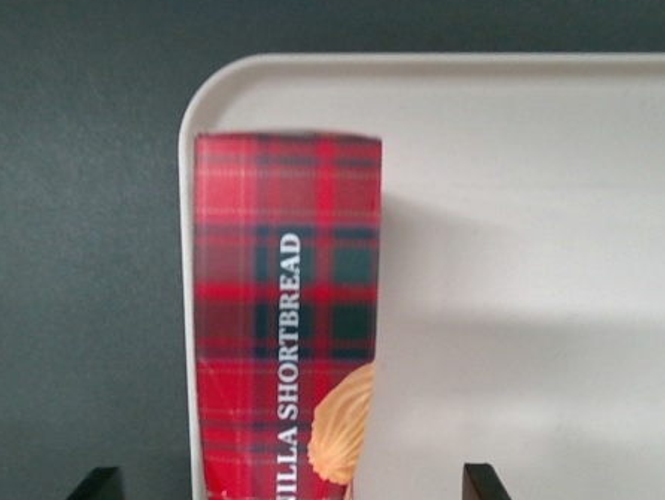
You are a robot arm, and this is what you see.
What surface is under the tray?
The tray is on a plain, dark grey surface.

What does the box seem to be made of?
Printed cardboard

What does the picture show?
A red tartan box of shortbread lies in a pale tray on a dark surface, with dark gripper tips at the bottom edge.

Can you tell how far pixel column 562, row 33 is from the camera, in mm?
230

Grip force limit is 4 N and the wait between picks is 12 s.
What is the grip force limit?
The grip force limit is 4 N.

